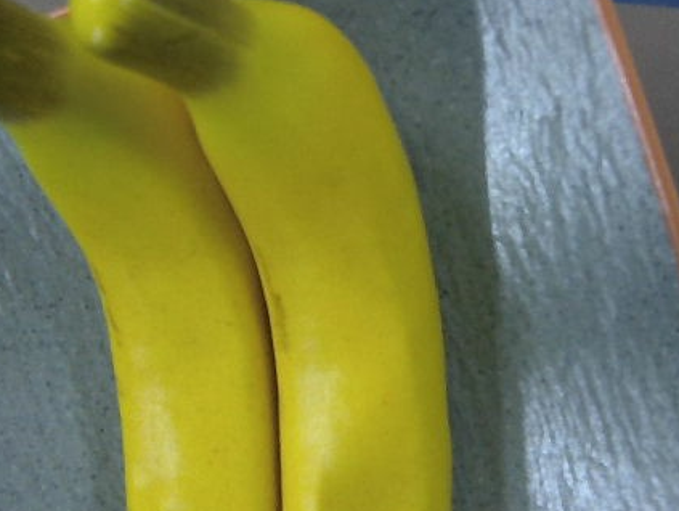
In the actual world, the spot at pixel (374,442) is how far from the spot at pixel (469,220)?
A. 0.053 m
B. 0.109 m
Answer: A. 0.053 m
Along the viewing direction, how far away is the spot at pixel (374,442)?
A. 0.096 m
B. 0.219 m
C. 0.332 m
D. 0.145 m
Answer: D. 0.145 m
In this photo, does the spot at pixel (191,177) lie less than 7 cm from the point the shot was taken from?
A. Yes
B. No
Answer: B. No
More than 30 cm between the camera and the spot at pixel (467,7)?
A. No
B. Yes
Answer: A. No
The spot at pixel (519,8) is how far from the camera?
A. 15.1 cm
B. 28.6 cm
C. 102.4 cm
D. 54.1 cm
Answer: A. 15.1 cm
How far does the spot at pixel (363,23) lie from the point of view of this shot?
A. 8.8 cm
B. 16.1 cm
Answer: B. 16.1 cm
